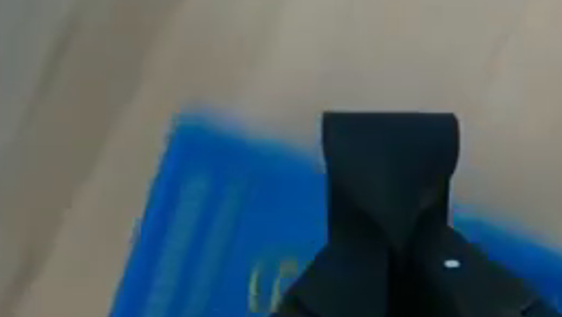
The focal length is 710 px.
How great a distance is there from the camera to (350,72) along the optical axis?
0.290 metres

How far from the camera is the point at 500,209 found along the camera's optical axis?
265 millimetres

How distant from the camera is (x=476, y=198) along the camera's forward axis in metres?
0.269

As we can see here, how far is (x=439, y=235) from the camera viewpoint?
9.4 cm

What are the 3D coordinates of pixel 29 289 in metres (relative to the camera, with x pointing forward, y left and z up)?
(0.347, 0.120, -0.062)

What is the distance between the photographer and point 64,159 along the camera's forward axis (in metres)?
0.343

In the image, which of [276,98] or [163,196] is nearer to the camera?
[163,196]

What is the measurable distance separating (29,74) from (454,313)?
321 millimetres

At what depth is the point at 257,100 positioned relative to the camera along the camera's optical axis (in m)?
0.306

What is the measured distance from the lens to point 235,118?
1.015ft

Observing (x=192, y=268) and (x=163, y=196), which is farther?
(x=192, y=268)

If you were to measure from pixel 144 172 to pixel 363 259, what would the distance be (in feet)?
0.823

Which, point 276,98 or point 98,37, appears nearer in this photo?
point 276,98

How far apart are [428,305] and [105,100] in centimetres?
27.6

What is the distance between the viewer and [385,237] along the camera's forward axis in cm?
9.4

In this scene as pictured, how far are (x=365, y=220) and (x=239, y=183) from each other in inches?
7.73

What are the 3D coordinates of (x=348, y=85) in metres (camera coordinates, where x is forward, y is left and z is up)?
(0.290, -0.028, 0.030)
